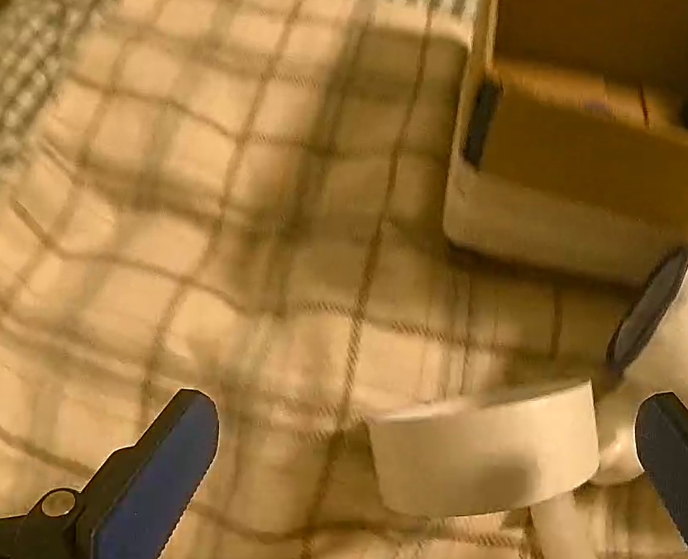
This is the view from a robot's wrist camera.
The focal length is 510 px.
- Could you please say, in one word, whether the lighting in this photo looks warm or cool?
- Warm
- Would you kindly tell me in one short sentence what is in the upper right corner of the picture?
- It is an open box.
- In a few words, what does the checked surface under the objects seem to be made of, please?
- Woven fabric
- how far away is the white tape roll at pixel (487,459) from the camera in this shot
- roughly 12.9 centimeters
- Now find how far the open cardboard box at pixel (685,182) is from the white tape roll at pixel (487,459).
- roughly 11.7 centimeters
